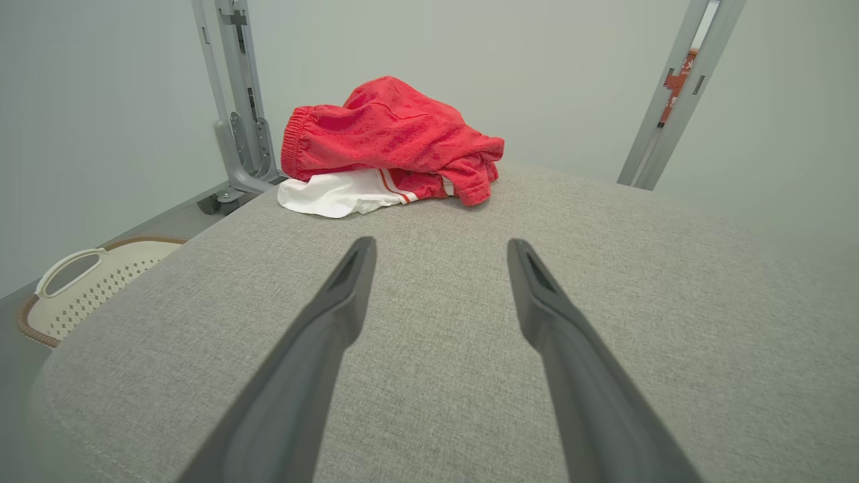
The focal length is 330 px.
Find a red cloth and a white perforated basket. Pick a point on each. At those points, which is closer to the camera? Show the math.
Red cloth: pixel (394, 131), depth ≈ 31.7 cm
White perforated basket: pixel (70, 299), depth ≈ 51.2 cm
Compare the depths: 31.7 < 51.2
Answer: red cloth
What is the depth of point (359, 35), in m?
0.77
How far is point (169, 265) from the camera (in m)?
0.27
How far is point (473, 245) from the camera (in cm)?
29.5
